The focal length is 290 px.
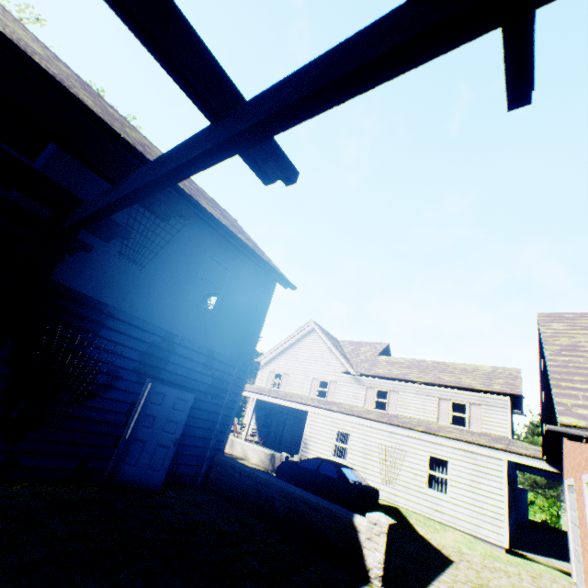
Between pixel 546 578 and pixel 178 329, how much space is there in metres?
14.4

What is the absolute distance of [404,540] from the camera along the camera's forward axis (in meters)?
10.4

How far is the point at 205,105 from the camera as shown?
0.94 m

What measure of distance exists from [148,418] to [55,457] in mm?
1761

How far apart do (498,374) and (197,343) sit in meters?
20.2

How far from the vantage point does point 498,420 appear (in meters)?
17.2

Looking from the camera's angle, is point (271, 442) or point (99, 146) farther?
point (271, 442)

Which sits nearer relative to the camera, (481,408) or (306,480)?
(306,480)

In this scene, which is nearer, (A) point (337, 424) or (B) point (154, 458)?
(B) point (154, 458)

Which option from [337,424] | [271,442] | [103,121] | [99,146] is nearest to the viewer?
[99,146]

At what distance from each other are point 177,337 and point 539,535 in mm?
23591

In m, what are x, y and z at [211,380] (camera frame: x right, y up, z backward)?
(-2.42, -2.55, -8.64)

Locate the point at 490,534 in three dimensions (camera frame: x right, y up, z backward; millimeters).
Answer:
(7871, -9640, -11797)

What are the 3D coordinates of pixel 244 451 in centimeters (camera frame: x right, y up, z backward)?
(-305, -976, -1822)

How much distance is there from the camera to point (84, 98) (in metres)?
6.80

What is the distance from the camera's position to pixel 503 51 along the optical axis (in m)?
0.64

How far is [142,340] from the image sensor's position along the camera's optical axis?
7.12 m

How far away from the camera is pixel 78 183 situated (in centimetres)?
620

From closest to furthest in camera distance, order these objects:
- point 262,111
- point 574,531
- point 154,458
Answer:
point 262,111
point 154,458
point 574,531

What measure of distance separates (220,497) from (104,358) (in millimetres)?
4609

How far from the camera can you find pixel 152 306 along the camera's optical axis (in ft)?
24.1

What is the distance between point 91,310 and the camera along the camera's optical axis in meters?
6.29

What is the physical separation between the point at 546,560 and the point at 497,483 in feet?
8.45
